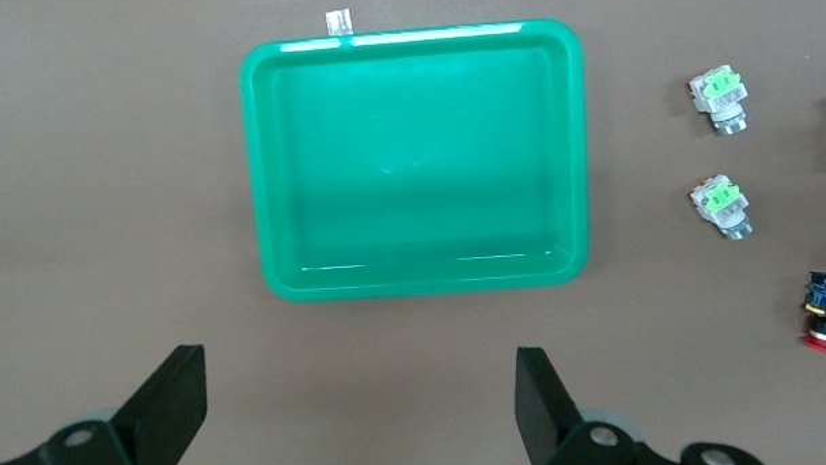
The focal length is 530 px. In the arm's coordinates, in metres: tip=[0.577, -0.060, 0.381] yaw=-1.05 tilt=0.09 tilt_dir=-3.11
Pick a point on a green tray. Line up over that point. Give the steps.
Green tray: pixel (412, 161)
Spot straight below the gripper: (400, 158)
Offset right in the image ≈ 0.012 m
Offset up in the image ≈ -0.003 m
Image right, in the arm's axes = (cos(yaw), sin(yaw)) = (cos(-1.05), sin(-1.05)) = (0.498, -0.867)
Image up, in the arm's axes = (-sin(yaw), cos(yaw)) = (0.867, 0.498)
Move = offset right × image right + offset up × image up = 0.012 × (0.498, -0.867) + (-0.003) × (0.867, 0.498) = (0.003, -0.012) m
New position = tip + move = (0.577, -0.060) + (0.003, -0.012) = (0.580, -0.072) m
Distance to move = √(0.003² + (-0.012)²) = 0.012 m
Lined up before moving (within 0.02 m)? 0.012 < 0.02, so yes
